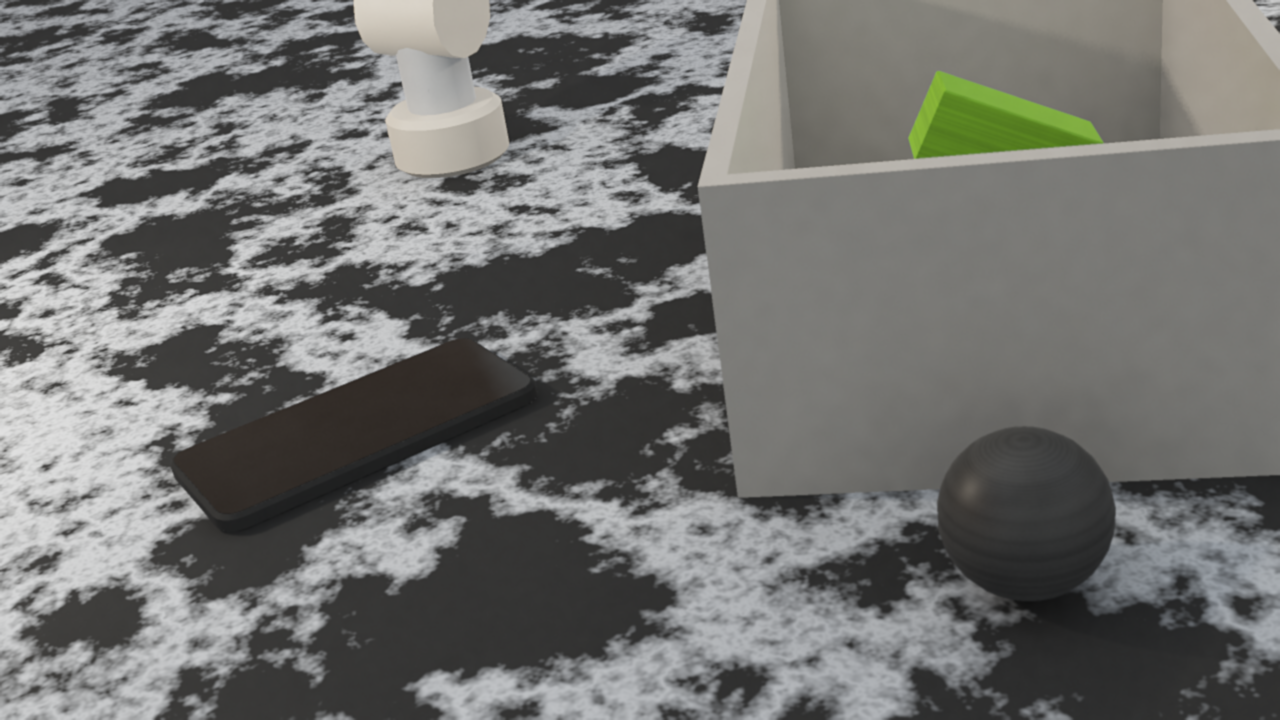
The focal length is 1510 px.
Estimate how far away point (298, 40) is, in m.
1.224
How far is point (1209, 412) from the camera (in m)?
0.499
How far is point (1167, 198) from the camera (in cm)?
46.6
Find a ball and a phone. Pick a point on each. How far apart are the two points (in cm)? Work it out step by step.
Ball: at (1026, 513), depth ~ 43.6 cm
Phone: at (349, 433), depth ~ 60.6 cm
Gap across the image ~ 22.9 cm
Depth gap = 60.6 - 43.6 = 17.0 cm
Distance = sqrt(gap across the image**2 + depth gap**2) = sqrt(22.9**2 + 17.0**2) = 28.5 cm
